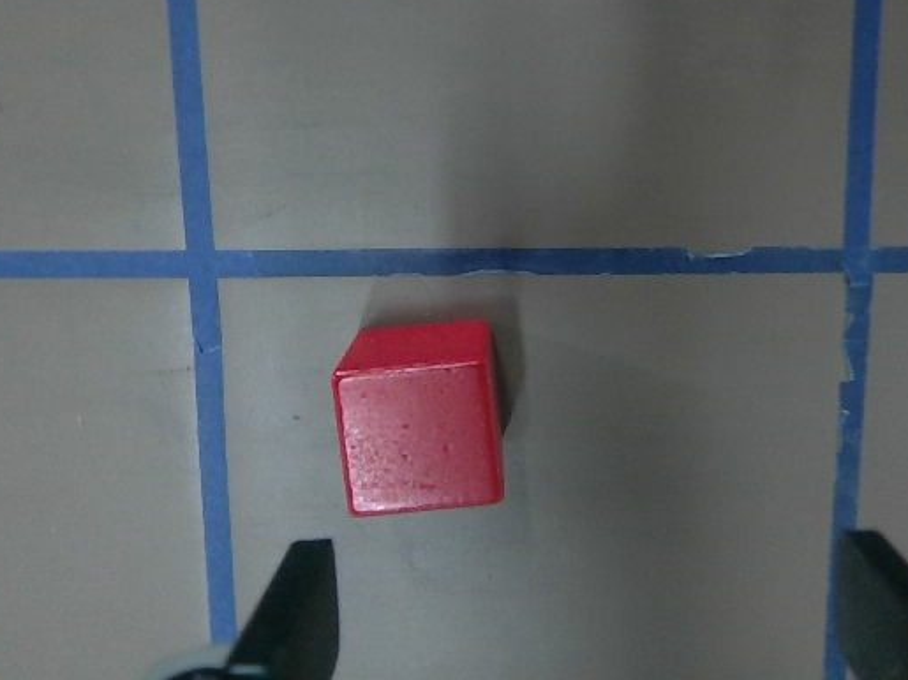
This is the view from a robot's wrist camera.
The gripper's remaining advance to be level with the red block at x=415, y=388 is 9.0 cm.
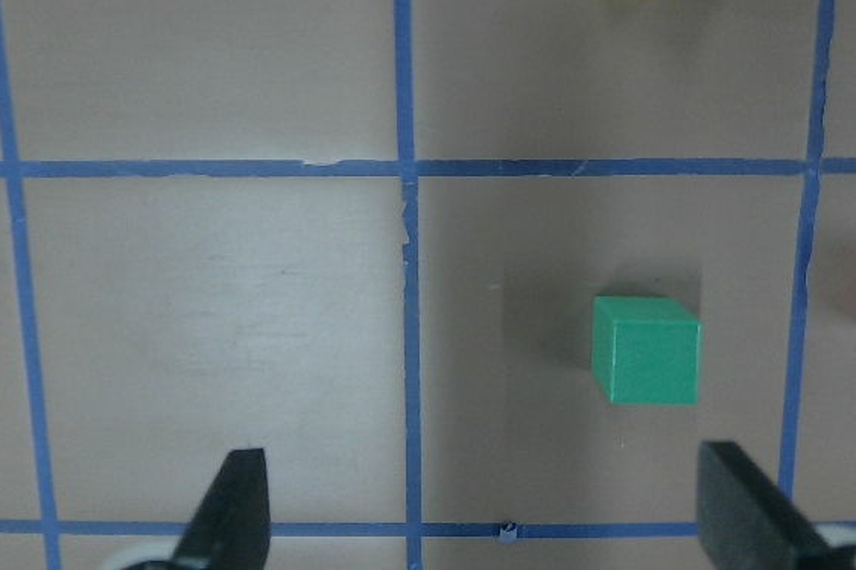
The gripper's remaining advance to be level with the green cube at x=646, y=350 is 22.2 cm.
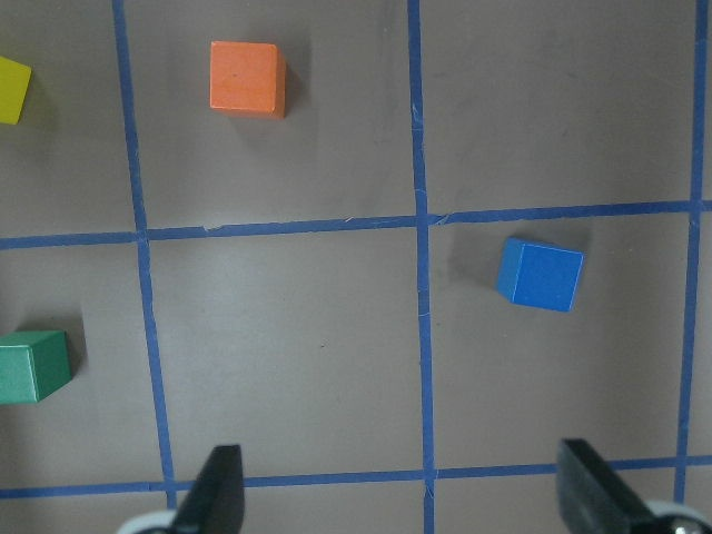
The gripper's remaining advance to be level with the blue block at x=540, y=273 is 24.5 cm.
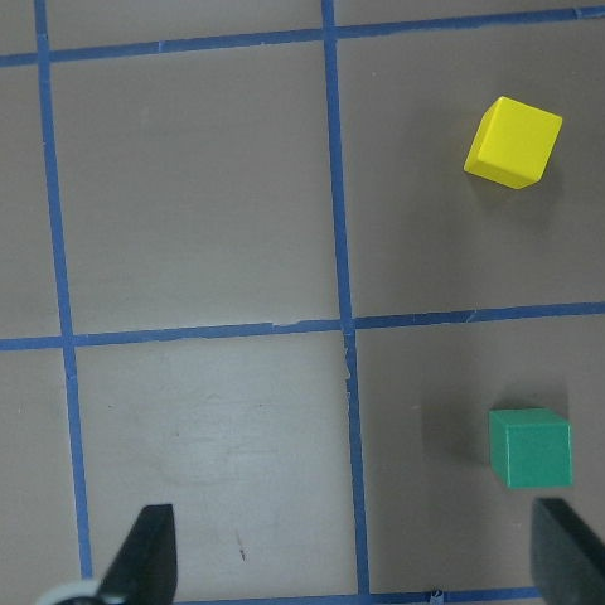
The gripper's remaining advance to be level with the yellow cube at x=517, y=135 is 28.5 cm.
